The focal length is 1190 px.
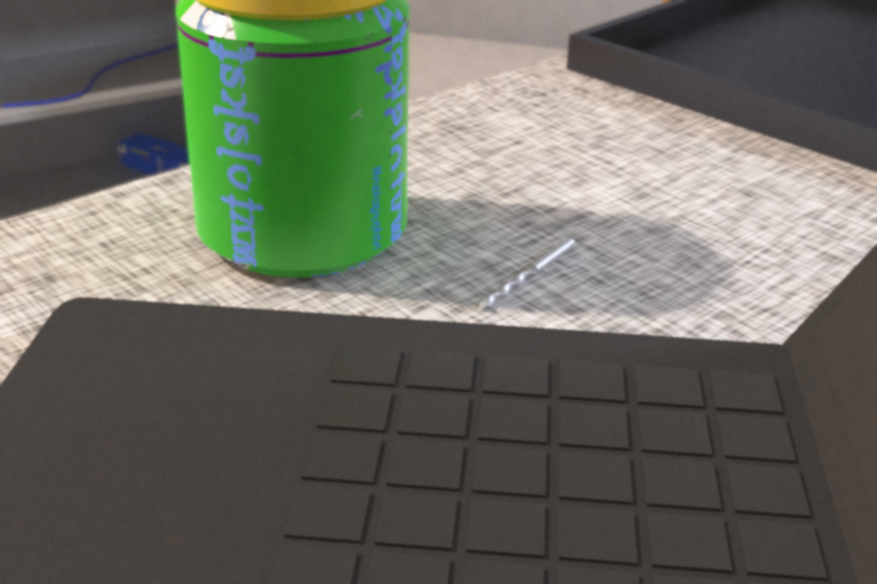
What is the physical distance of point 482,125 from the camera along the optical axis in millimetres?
474

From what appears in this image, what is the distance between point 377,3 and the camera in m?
0.33

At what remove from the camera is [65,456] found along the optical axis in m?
0.27

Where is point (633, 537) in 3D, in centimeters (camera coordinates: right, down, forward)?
(4.1, 5.1, 24.9)

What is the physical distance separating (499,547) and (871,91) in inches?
13.50

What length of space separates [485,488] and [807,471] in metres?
0.07

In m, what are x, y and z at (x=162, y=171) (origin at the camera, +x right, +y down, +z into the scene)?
(-0.400, -0.175, 1.726)

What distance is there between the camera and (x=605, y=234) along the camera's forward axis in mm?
395

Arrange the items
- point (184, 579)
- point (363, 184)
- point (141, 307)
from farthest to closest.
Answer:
point (363, 184)
point (141, 307)
point (184, 579)

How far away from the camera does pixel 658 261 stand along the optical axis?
0.38m

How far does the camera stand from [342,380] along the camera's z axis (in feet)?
0.97

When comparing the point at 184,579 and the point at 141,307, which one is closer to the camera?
the point at 184,579

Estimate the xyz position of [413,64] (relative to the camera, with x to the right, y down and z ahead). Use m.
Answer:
(-0.067, -0.610, 3.190)

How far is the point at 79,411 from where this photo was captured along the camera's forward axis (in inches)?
11.21

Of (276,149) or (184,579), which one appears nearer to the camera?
(184,579)

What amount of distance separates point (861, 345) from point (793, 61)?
11.32 inches

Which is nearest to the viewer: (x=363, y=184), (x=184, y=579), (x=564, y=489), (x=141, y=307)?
(x=184, y=579)

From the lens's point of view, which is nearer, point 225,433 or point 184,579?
point 184,579

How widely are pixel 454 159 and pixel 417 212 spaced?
0.153ft

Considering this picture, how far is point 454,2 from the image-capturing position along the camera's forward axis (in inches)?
131.43

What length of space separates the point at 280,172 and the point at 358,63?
0.04 meters

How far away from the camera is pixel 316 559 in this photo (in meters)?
0.24

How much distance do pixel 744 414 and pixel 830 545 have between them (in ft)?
0.15
